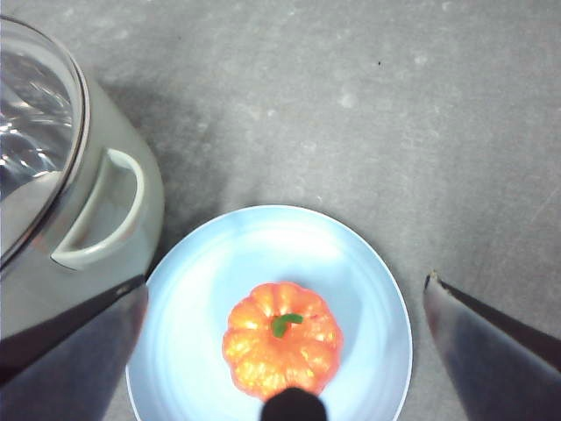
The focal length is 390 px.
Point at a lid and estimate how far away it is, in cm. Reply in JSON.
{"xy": [41, 105], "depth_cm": 30.7}
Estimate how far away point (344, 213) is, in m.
0.334
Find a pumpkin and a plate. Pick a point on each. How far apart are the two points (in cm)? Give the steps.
Pumpkin: pixel (283, 337), depth ≈ 24.4 cm
Plate: pixel (248, 247), depth ≈ 32.3 cm
Gap in the image plane ≈ 5.6 cm
Depth gap = 32.3 - 24.4 = 7.9 cm
Total distance = √(gap in the image plane² + depth gap²) = √(5.6² + 7.9²) = 9.7 cm
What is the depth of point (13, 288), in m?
0.199
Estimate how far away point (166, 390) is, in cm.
28.3
